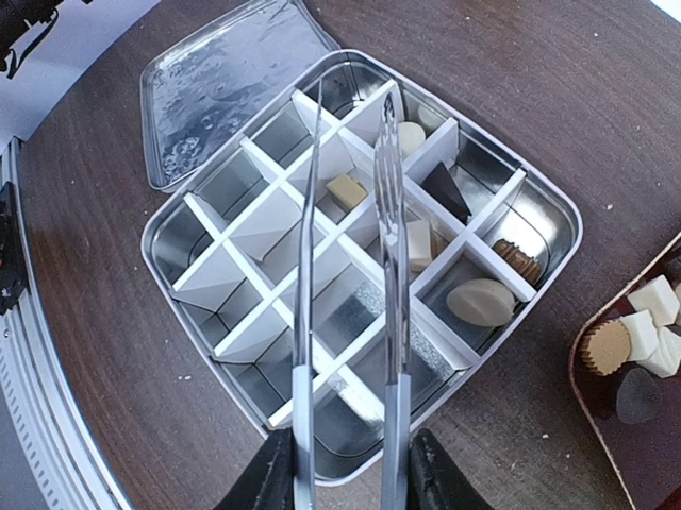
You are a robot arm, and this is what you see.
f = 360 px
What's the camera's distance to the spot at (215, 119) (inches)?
The depth is 11.1 in.
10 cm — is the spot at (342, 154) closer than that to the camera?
No
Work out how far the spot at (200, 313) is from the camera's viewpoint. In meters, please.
Looks like 0.203 m.
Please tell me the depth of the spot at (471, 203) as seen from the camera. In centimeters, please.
It's 20.9 cm away.
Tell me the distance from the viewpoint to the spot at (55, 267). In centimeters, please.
It's roughly 28.7 cm from the lens.
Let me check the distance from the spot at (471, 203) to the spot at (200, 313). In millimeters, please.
Somewhere around 177 mm.
